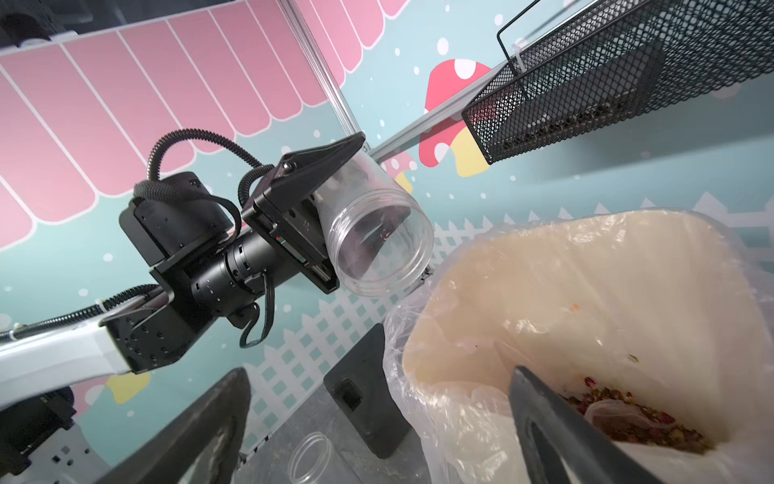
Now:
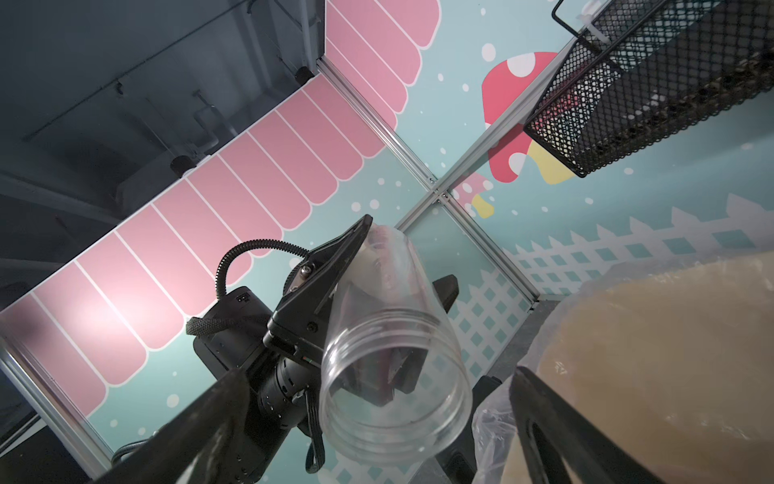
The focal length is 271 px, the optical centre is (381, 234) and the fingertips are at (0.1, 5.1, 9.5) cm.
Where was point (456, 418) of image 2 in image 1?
[418, 268]
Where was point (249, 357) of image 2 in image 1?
[194, 241]
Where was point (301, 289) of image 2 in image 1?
[291, 177]
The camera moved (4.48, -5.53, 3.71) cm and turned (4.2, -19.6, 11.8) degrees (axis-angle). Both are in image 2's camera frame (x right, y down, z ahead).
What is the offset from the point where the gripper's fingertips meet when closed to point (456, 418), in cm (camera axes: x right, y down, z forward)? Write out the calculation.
In image 1: (418, 268)
Lens distortion: small
Without the rotation = (418, 268) rotated by (-4.2, 19.6, -11.8) degrees = (531, 274)
Disparity in y = 274 − 418 = -144 px
Pixels from centre = 274 − 234 = 40 px
Depth = (focal length × move down − pixels from centre × move ahead) ÷ disparity = (271 × (-5.53) − 40 × 3.71) ÷ (-144) = (-1498.63 − 148.4) ÷ (-144) = -1647.03 ÷ (-144) = 11.4 cm
Right of the camera ≈ 3.2 cm
Down from the camera ≈ 7.2 cm
Offset = (right, down, depth) − fingertips = (3.2, 7.2, 11.4) − (0.1, 5.1, 9.5) = (3.1, 2.1, 1.9) cm
Between the fingers? no
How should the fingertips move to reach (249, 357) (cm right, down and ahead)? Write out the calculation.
In image 1: (194, 241)
Lens distortion: small, but non-square pixels can throw off triangulation
Estimated depth ≈ 23.6 cm
Right of the camera ≈ -11.5 cm
Down from the camera ≈ 10.0 cm
Offset = (right, down, depth) − fingertips = (-11.5, 10.0, 23.6) − (0.1, 5.1, 9.5) = (-11.6, 4.9, 14.1) cm
Between the fingers? no
